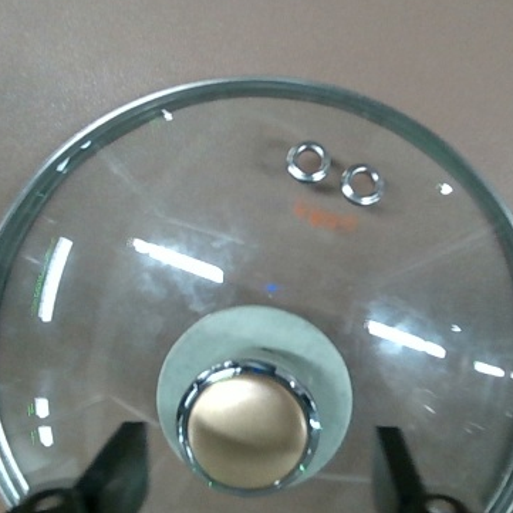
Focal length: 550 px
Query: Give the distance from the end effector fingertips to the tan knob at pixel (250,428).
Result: 12mm
